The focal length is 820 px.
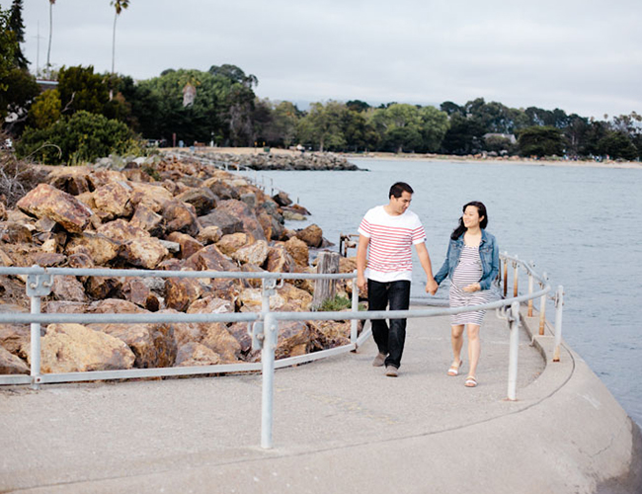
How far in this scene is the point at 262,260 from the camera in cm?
1441

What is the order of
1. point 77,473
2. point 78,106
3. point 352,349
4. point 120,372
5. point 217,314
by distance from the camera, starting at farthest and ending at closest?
1. point 78,106
2. point 352,349
3. point 120,372
4. point 217,314
5. point 77,473

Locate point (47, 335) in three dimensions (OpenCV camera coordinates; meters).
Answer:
(-2.03, 0.66, 6.12)

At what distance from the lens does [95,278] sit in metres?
9.59

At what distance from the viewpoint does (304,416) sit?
212 inches

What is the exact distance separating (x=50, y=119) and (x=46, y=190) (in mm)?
29648

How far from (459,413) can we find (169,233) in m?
10.7

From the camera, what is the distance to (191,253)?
14.2m

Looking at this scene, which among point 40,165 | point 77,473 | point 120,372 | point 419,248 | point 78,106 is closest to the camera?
point 77,473

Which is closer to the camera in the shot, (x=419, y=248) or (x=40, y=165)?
(x=419, y=248)

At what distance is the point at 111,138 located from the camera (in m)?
29.2

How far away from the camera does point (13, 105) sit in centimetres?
4719

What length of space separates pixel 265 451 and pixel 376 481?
23.9 inches

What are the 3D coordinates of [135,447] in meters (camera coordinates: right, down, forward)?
(-1.01, 1.09, 4.49)

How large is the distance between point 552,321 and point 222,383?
11540mm

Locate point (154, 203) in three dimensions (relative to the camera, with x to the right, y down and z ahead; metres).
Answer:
(-3.18, -0.84, 15.77)

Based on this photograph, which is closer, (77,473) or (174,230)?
(77,473)

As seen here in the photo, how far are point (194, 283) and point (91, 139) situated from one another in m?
18.9

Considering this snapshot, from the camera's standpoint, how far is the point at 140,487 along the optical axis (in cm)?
384

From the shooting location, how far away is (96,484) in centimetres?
381

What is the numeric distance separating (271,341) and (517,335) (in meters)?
1.97

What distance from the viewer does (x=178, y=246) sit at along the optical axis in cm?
1392

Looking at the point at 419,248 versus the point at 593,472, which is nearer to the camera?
the point at 593,472
